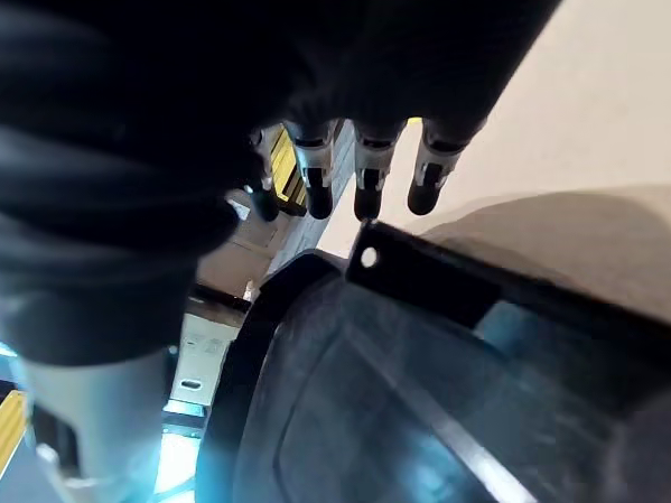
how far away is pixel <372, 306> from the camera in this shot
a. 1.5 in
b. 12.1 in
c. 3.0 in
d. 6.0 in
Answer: d.
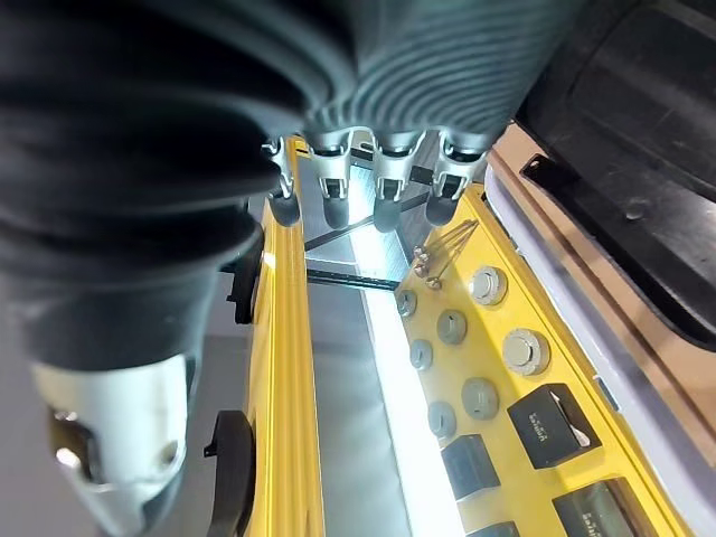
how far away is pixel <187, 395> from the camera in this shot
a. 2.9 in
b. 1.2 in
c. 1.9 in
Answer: a.
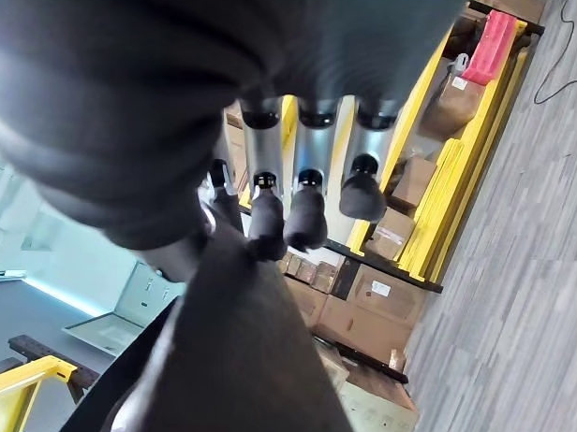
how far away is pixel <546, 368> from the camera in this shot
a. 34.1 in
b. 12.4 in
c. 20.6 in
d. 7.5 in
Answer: a.
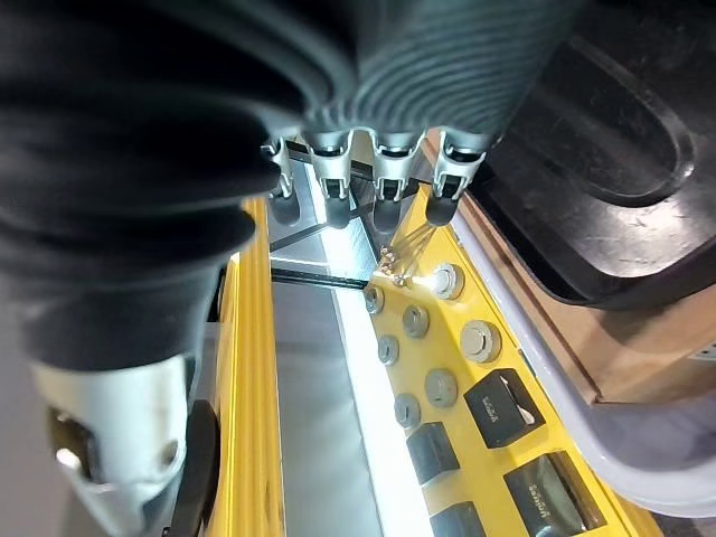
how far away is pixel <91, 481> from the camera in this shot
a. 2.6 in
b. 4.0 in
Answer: a.
